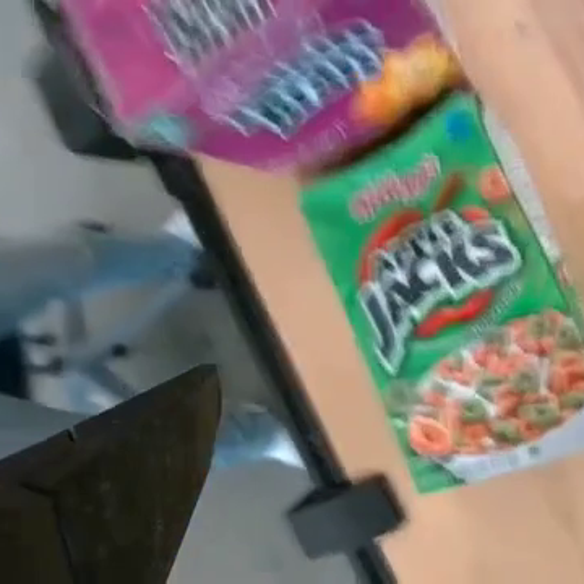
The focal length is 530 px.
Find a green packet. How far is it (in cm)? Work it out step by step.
Pixel: (461, 309)
Edges: (392, 144), (525, 466)
Size in pixels = sqrt((525 - 392)**2 + (466 - 144)**2) = 348 px
Real size ~ 11.3 cm
Depth = focal length * real size / size in pixels = 530 * 11.3 / 348 = 17.2 cm
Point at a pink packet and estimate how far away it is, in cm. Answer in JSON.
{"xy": [245, 81], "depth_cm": 12.0}
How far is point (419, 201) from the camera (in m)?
0.17
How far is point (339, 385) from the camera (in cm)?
23.8
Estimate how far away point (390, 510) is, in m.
0.23
